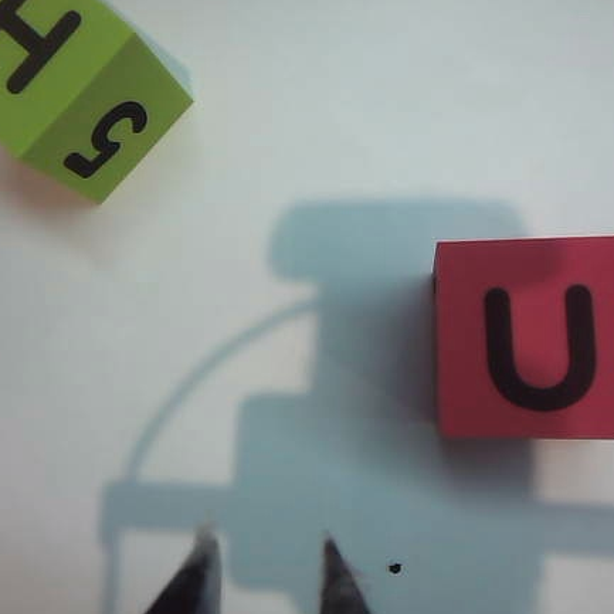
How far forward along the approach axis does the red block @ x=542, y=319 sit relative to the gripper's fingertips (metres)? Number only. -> 0.076
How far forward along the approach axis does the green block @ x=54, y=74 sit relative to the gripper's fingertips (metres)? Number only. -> 0.133
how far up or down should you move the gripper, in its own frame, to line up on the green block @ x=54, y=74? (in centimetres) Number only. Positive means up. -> 4.0
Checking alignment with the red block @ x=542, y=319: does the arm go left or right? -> right
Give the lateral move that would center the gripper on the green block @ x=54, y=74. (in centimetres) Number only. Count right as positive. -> -7.3
